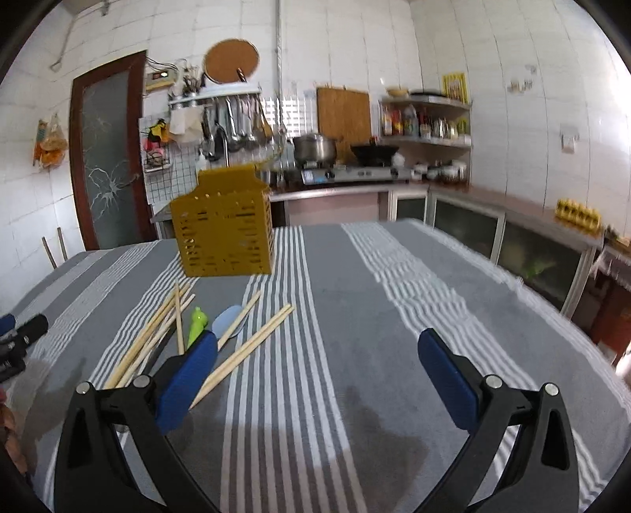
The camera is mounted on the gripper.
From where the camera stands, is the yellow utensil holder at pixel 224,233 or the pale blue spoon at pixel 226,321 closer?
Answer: the pale blue spoon
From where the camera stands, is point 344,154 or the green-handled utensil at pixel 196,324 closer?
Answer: the green-handled utensil at pixel 196,324
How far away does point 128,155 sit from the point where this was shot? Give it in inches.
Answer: 44.3 inches
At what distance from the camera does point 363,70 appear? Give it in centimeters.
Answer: 145.9 centimeters
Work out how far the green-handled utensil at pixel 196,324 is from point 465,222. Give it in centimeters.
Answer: 139.0 centimeters
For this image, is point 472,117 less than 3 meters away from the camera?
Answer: yes
